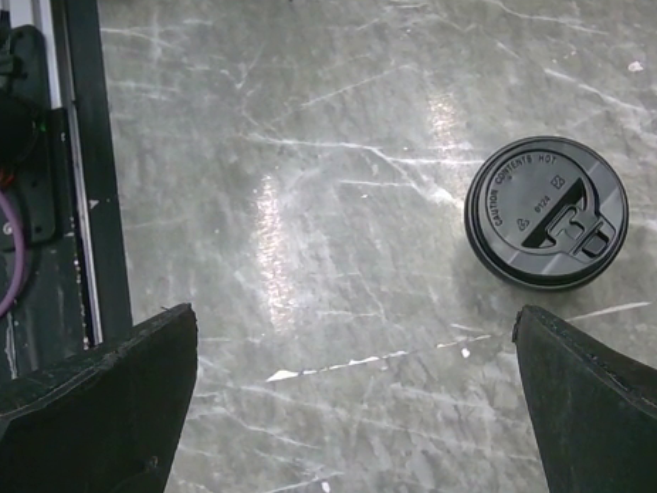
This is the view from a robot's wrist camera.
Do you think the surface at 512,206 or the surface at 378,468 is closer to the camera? the surface at 512,206
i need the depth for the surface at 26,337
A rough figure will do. 476 mm
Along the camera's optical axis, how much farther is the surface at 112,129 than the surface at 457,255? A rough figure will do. 78 mm
